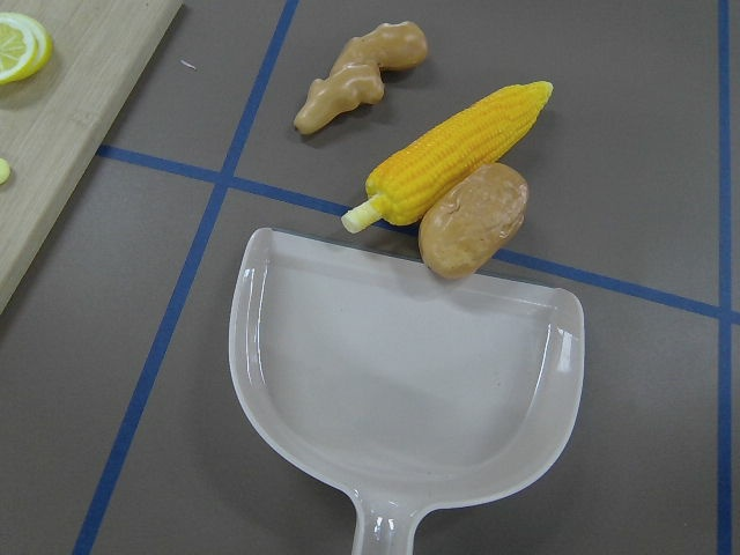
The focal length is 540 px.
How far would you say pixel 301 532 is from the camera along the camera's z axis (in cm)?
32.9

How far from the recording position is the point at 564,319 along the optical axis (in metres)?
0.373

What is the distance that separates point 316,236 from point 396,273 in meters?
0.065

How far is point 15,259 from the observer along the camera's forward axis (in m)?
0.355

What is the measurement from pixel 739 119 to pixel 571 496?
0.358 metres

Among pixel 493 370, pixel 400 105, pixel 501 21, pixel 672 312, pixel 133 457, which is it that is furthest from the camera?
pixel 501 21

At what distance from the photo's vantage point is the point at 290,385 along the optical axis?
0.357 m

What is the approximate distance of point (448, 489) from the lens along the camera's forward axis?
32.1 cm

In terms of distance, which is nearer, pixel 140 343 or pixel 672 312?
pixel 140 343

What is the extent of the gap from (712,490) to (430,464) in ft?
0.632

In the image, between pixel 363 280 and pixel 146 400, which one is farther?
pixel 363 280

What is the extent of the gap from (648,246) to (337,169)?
0.248 m

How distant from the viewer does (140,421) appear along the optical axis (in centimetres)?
34.2

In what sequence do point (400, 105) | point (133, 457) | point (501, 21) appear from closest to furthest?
point (133, 457), point (400, 105), point (501, 21)

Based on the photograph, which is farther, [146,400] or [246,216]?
[246,216]

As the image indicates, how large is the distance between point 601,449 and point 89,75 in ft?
1.492

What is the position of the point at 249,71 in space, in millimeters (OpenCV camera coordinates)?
(-98, -170, 436)

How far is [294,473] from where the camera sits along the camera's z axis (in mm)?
340

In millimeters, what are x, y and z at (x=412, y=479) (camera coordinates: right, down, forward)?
(26, 126, 341)

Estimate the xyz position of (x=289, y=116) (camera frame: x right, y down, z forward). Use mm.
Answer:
(-64, -130, 426)

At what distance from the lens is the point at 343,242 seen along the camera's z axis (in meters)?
0.394

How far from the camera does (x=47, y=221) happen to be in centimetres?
37.1

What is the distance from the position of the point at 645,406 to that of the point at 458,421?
13.4 cm
